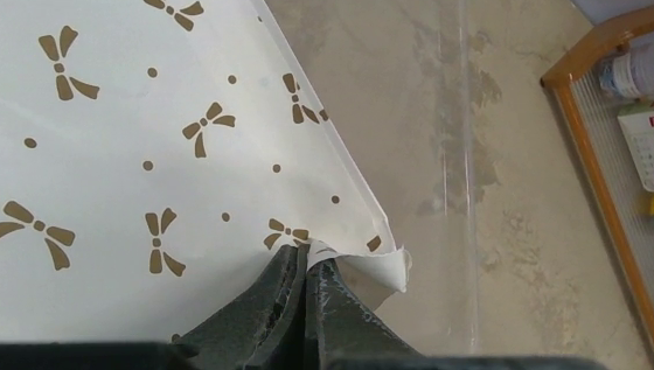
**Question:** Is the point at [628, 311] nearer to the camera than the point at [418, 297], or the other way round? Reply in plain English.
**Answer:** the point at [418, 297]

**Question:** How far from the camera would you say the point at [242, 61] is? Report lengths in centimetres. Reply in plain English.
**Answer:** The point at [242, 61] sits about 16.7 cm away.

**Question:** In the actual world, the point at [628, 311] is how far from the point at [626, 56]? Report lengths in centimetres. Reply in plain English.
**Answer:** Around 31.5 cm.

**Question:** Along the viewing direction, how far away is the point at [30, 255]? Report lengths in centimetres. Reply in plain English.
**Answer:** Looks like 14.5 cm.

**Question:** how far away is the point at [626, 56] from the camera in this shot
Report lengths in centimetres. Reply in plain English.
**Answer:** Looks like 56.2 cm.

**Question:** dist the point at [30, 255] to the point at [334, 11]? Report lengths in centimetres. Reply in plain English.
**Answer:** About 29.7 cm apart.

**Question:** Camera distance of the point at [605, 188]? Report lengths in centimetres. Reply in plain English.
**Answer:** Estimated at 56.5 cm.

